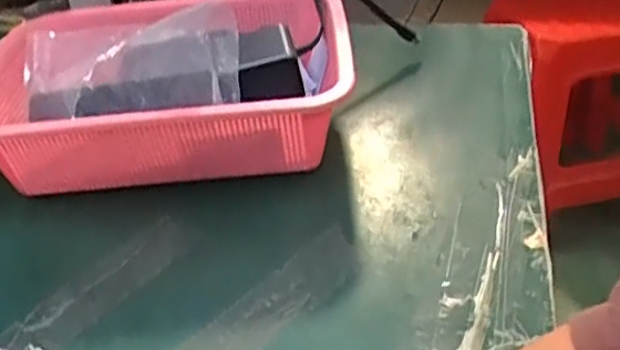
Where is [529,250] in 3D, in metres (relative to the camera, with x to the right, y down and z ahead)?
(0.144, 0.050, 0.458)

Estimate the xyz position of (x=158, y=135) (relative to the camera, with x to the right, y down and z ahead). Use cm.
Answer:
(-10.7, -2.8, 49.5)

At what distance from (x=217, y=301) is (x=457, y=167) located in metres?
0.22

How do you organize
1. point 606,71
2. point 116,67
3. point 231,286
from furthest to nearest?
point 606,71 > point 116,67 > point 231,286

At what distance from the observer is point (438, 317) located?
0.42m

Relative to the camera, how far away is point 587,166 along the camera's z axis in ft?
4.69

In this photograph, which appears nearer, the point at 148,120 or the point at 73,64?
the point at 148,120

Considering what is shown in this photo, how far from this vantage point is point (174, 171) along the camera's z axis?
524mm

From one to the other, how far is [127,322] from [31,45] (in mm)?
278

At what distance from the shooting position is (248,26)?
2.219ft

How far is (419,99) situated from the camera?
62.5 centimetres

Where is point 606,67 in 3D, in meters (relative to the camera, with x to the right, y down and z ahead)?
(0.562, -0.205, 1.321)

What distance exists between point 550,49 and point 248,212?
866 mm

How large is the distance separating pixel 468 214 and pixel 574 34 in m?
0.80

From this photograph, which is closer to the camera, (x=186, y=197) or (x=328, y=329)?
(x=328, y=329)

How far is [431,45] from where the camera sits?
66.1 cm

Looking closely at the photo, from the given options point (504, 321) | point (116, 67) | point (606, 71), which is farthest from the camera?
point (606, 71)

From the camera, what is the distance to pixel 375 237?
0.48 m

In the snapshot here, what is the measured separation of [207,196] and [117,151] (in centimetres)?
7.6

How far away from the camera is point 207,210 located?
0.52m

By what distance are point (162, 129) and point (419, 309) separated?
0.706 feet

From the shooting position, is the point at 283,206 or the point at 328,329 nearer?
the point at 328,329

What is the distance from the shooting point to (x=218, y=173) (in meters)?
0.53
